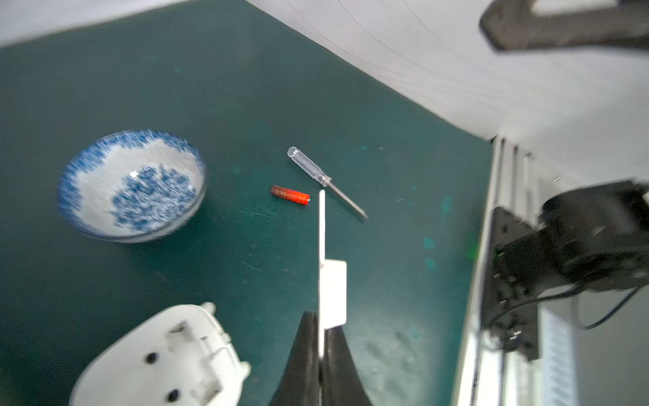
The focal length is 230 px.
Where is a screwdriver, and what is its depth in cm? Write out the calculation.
Position in the image: (294, 153)
Edge pixels: (288, 148), (367, 218)
Size in the image = √((367 − 288)² + (218 − 148)²) = 106 px
True size ≈ 14.5 cm
Depth = focal length × true size ÷ size in the image = 230 × 14.5 ÷ 106 = 31.5 cm
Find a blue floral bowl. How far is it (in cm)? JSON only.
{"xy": [131, 186], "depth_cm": 23.8}
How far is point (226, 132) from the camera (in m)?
0.33
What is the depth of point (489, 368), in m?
0.25
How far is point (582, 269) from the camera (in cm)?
23.6
